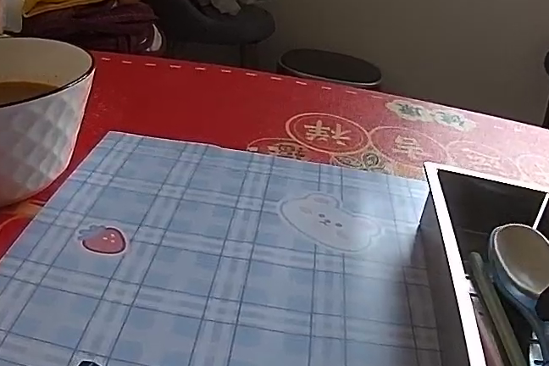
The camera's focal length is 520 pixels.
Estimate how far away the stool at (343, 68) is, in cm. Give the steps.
True size ≈ 22.8 cm
Endpoints: (280, 58), (381, 75)
Size in the image = √((381 - 280)² + (75 - 58)²) = 102 px
Depth = focal length × true size / size in the image = 520 × 22.8 / 102 = 116.2 cm
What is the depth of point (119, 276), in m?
0.248
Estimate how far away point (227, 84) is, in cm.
51.2
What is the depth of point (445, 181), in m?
0.328
